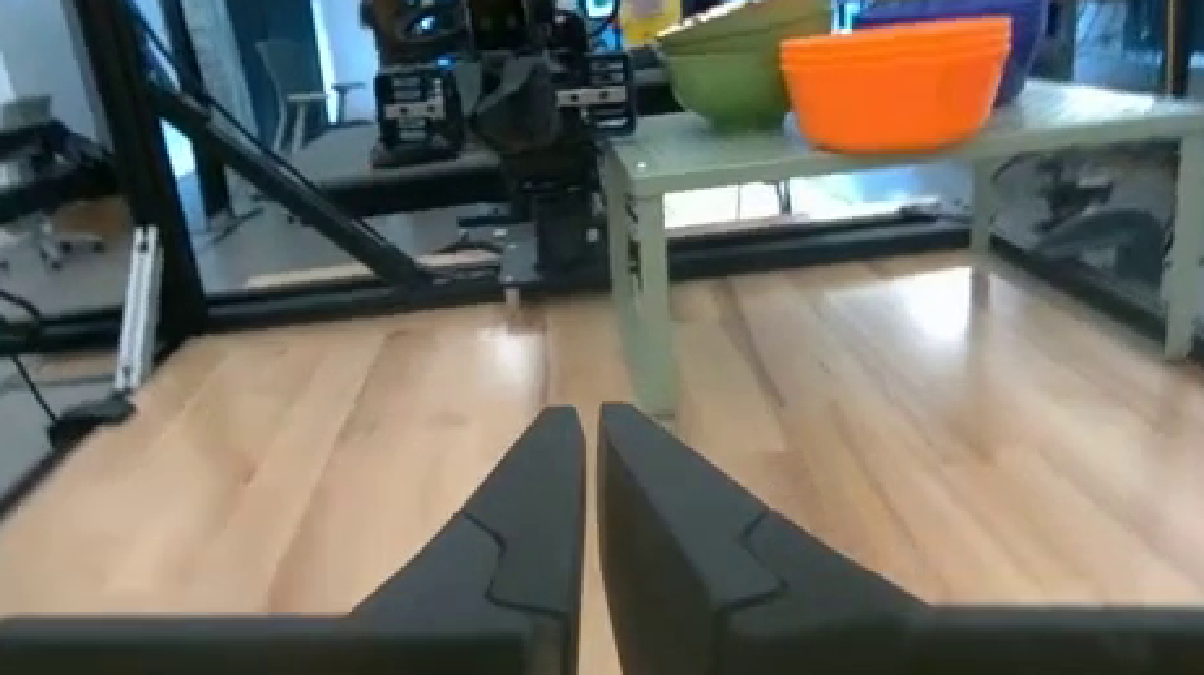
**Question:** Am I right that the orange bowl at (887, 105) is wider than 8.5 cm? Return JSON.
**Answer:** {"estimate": false}

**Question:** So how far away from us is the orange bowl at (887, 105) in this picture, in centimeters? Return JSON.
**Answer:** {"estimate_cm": 45.8}

